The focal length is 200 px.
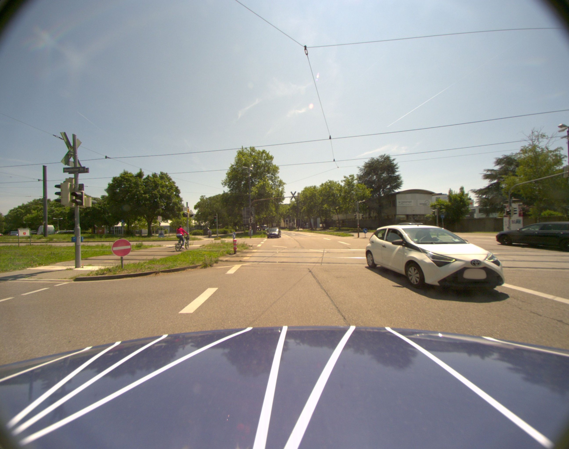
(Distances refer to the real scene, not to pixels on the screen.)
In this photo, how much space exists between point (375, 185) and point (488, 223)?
2043 cm

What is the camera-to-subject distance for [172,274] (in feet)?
22.2

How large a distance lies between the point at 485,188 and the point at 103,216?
9310 centimetres

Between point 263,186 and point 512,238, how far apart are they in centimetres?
3148

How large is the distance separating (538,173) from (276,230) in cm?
3545

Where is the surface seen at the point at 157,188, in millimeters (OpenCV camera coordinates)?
(-22845, -6812, 35602)

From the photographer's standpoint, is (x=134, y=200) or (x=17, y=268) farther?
(x=134, y=200)

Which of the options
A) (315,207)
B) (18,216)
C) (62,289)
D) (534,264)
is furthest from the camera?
(18,216)

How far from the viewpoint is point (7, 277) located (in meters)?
7.09

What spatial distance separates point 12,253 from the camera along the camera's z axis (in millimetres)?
14914

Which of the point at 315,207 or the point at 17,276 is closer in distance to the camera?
the point at 17,276

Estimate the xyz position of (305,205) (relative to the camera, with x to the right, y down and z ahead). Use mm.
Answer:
(7069, -7579, 70079)

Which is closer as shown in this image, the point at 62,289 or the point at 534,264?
the point at 62,289

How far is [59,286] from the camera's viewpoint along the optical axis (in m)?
5.98

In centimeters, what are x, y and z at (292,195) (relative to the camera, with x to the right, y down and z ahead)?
(88, -423, 2750)

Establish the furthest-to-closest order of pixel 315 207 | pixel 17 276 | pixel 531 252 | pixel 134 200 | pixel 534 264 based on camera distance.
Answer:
1. pixel 315 207
2. pixel 134 200
3. pixel 531 252
4. pixel 534 264
5. pixel 17 276

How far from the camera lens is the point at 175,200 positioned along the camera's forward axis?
3828 cm

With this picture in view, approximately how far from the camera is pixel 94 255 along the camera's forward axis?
12.4 m

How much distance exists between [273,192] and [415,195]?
110 ft

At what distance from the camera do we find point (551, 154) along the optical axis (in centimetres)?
2601

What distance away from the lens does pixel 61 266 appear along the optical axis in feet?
29.9

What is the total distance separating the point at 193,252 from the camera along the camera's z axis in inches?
502

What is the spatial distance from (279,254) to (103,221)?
178ft
